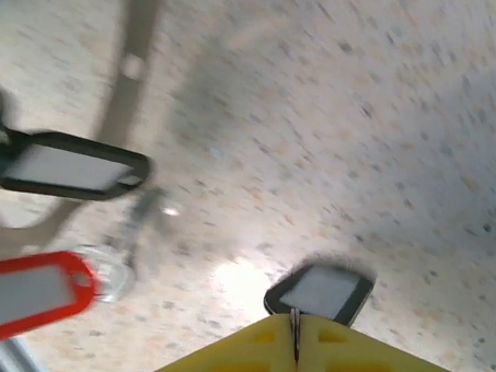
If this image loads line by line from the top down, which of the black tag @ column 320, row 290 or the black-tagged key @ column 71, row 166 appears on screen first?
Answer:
The black-tagged key.
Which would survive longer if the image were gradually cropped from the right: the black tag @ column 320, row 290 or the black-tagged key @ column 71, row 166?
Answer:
The black-tagged key.
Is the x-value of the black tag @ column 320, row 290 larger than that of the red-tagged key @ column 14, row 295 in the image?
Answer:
Yes.
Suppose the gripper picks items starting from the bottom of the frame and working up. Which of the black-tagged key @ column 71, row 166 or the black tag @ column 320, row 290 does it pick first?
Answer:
The black tag.
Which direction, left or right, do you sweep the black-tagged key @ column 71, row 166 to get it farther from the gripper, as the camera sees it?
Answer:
Left.
